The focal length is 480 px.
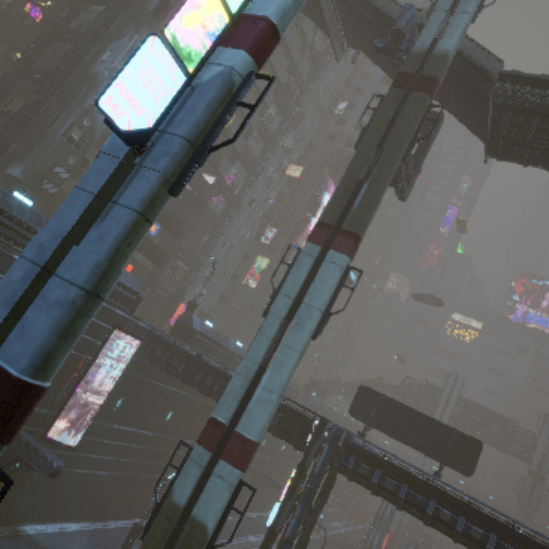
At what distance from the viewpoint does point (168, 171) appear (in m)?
9.90

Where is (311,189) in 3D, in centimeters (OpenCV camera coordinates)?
(534, -1189, 6473)

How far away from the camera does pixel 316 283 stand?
1965cm

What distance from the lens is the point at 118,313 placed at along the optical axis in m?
28.1

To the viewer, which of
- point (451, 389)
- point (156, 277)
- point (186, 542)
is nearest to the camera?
point (186, 542)

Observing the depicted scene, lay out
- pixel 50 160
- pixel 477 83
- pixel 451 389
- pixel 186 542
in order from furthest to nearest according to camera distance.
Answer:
pixel 451 389 > pixel 50 160 > pixel 477 83 > pixel 186 542

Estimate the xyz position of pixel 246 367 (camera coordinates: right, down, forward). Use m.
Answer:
(-1.02, 3.56, 19.32)

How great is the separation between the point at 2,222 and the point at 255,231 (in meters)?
39.4

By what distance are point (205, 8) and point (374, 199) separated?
12087 millimetres

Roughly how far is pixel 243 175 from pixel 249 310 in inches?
690

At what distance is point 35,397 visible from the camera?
9.18 m

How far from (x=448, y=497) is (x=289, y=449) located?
1541 inches

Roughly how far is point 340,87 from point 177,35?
196 ft

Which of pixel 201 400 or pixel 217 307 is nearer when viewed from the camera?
pixel 201 400

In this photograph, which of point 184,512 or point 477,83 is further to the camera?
point 477,83

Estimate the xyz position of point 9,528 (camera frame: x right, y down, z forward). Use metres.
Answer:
(-13.46, 12.95, 27.20)

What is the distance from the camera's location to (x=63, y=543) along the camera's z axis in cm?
2844

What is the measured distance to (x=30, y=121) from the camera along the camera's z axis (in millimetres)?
32979

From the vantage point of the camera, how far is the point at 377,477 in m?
22.7

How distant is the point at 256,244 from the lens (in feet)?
208

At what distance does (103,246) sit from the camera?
31.4ft

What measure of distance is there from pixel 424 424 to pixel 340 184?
1566 centimetres

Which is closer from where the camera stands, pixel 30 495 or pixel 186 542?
pixel 186 542
